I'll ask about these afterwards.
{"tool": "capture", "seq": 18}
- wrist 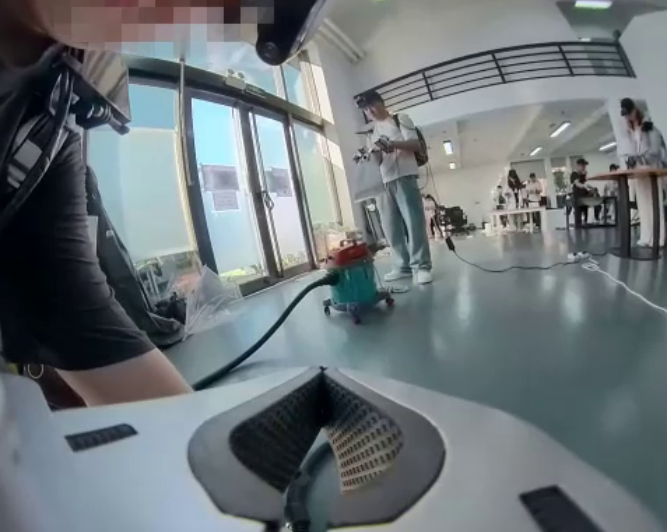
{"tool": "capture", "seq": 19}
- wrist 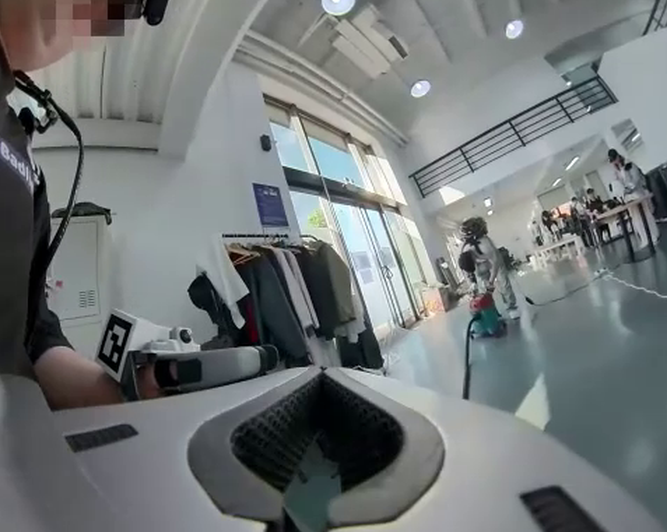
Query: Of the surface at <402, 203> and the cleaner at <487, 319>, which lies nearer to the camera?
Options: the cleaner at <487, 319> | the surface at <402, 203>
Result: the cleaner at <487, 319>
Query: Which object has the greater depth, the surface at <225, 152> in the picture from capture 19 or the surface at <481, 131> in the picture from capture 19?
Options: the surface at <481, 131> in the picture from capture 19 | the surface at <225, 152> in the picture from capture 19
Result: the surface at <481, 131> in the picture from capture 19
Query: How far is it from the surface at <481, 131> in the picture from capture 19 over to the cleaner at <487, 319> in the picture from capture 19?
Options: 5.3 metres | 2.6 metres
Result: 5.3 metres
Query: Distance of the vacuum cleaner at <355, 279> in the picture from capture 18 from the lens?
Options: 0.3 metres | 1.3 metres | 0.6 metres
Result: 1.3 metres
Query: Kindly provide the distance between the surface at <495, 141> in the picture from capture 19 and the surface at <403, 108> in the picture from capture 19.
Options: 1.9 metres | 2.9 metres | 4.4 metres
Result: 2.9 metres
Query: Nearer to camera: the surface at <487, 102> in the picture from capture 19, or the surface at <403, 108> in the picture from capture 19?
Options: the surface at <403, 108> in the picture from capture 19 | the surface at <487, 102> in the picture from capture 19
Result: the surface at <487, 102> in the picture from capture 19
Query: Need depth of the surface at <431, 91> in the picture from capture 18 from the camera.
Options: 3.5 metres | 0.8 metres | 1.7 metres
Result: 3.5 metres
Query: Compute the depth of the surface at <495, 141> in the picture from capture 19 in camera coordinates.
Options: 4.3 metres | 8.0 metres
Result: 4.3 metres
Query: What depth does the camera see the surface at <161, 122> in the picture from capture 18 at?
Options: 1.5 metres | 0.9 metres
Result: 1.5 metres
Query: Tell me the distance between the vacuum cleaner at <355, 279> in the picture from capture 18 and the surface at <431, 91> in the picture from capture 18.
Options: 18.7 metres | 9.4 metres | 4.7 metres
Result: 4.7 metres
